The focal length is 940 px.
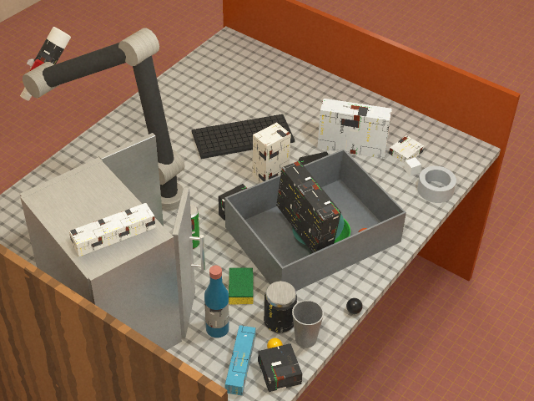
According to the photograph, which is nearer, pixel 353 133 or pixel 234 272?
pixel 234 272

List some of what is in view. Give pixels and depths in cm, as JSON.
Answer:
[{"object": "keyboard", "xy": [234, 135], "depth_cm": 293.8}]

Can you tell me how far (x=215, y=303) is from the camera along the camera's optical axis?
2308 millimetres

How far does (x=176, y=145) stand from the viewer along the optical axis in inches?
115.02

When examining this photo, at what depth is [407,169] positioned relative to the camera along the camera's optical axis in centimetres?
284.4

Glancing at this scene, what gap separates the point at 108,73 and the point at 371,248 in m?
2.02

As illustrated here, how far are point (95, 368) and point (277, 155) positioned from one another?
88.6 cm

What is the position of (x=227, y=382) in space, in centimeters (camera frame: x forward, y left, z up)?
(226.7, 9.6, -43.8)

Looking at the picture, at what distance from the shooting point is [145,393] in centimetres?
207.3

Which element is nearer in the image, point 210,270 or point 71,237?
point 71,237

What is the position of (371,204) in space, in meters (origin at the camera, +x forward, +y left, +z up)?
(2.711, -0.302, -0.011)

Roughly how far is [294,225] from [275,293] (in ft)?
0.92

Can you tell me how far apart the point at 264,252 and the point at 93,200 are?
51.1cm

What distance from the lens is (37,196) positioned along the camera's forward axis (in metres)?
2.20

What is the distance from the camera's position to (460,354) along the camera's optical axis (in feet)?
10.36

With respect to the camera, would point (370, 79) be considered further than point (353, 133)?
Yes

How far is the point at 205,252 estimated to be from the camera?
2.61m

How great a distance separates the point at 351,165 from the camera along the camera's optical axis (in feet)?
8.96
